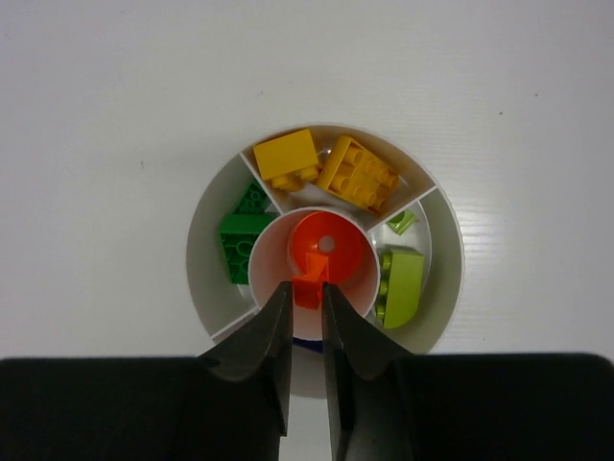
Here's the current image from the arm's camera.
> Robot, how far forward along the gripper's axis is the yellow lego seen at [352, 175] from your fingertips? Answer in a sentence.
Looking down the gripper's axis, the fingertips are behind the yellow lego seen at [352, 175] by 8.2 centimetres.
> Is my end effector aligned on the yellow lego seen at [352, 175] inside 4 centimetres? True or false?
true
